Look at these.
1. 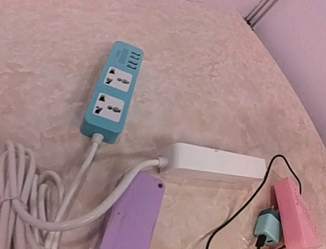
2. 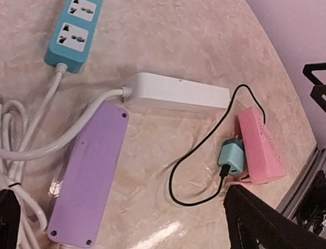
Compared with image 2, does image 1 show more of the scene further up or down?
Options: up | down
up
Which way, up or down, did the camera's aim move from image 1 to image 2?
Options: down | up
down
